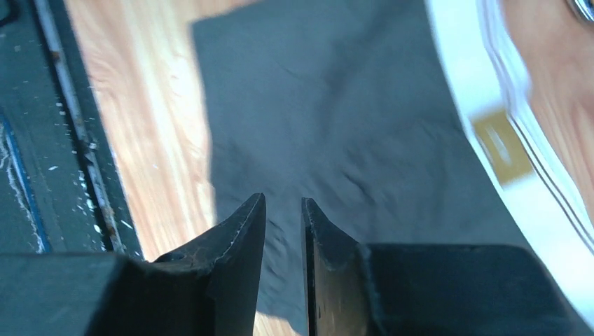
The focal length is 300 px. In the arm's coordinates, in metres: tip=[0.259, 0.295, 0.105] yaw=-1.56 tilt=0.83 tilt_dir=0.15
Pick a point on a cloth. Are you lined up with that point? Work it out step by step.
Cloth: at (337, 129)
Where the gripper would land if it went straight down: (305, 182)
Offset right in the picture ≈ 0.024 m
Offset up in the picture ≈ 0.040 m
Picture right, in the arm's axes = (cos(yaw), sin(yaw)) = (cos(-1.56), sin(-1.56)) = (0.011, -1.000)
Picture up, in the arm's axes = (-sin(yaw), cos(yaw)) = (1.000, 0.011)
Move = offset right * picture right + offset up * picture up = 0.024 * (0.011, -1.000) + 0.040 * (1.000, 0.011) = (0.040, -0.024) m
Target = tip + move = (0.259, 0.295) + (0.040, -0.024) = (0.299, 0.271) m
Distance to move = sqrt(0.040^2 + (-0.024)^2) = 0.047 m
Lined up (within 0.02 m)? 0.047 >= 0.02, so no
